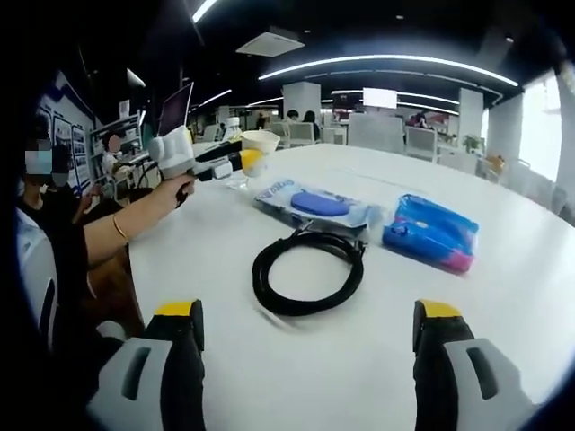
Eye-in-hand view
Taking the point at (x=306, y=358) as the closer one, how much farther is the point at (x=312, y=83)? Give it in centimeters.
436.5
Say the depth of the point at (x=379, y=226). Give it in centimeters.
29.0
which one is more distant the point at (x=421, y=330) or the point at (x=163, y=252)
point at (x=163, y=252)
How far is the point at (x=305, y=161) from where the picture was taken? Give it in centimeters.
70.9
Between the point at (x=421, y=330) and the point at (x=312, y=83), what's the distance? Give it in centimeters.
594.3
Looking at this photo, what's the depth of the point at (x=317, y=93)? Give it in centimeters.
460.6
